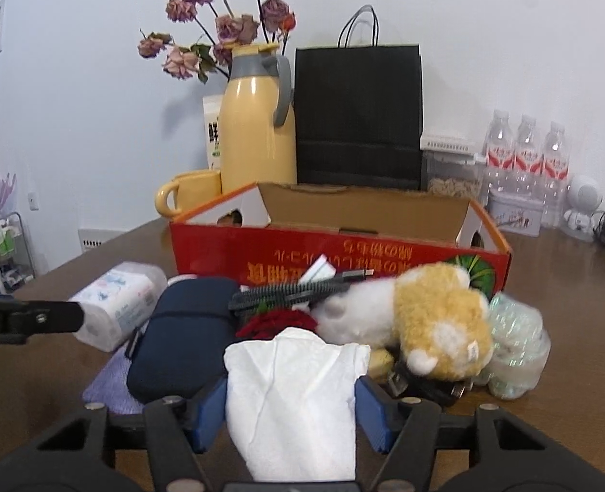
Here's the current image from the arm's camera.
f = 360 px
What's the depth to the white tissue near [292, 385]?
12.3 cm
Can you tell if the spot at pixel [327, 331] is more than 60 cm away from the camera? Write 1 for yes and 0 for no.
0
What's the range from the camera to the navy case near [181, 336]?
23.1 cm
